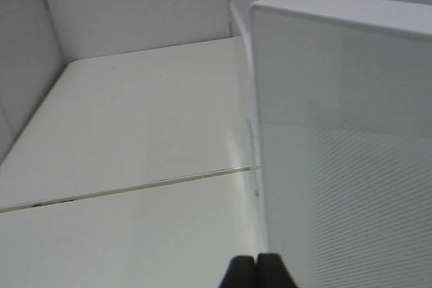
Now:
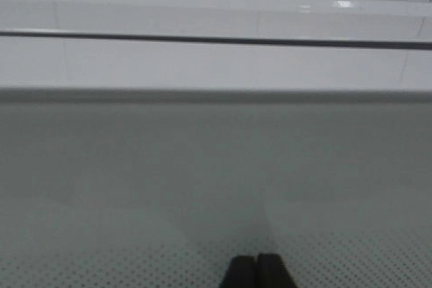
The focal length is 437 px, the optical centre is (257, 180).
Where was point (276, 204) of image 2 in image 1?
out of view
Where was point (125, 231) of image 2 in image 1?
out of view
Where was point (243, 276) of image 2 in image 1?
on the gripper
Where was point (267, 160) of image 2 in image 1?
out of view
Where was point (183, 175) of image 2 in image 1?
out of view
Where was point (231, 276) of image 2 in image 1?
on the gripper
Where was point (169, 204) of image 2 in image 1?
out of view
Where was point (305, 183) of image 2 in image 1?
out of view
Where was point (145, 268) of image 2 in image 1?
out of view
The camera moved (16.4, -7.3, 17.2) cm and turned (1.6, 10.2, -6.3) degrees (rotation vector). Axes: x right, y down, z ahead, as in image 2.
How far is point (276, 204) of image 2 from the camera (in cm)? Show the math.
Match in image 1: out of view, so can't triangulate
Estimated depth ≈ 12.0 cm
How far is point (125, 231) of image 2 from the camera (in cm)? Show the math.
Match in image 1: out of view, so can't triangulate
Estimated depth ≈ 11.8 cm
